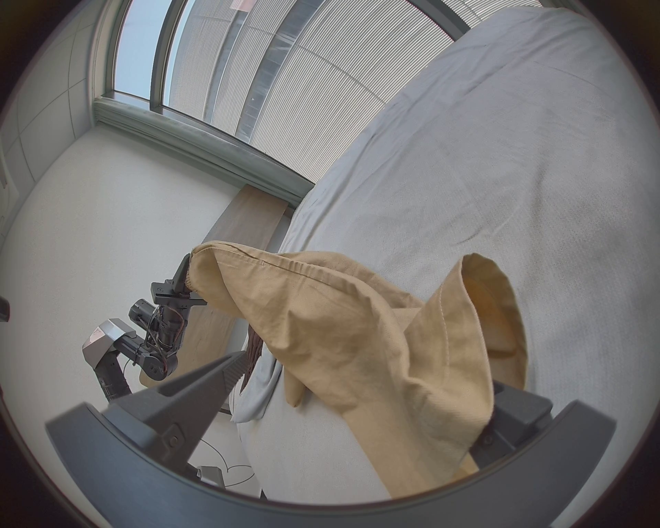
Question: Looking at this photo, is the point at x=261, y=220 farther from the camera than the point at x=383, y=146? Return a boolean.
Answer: true

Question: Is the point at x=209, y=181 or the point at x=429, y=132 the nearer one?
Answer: point at x=429, y=132

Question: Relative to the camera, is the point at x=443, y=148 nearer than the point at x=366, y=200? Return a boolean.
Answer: true

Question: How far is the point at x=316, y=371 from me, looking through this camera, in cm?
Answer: 17.9

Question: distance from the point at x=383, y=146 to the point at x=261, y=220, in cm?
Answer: 103.0

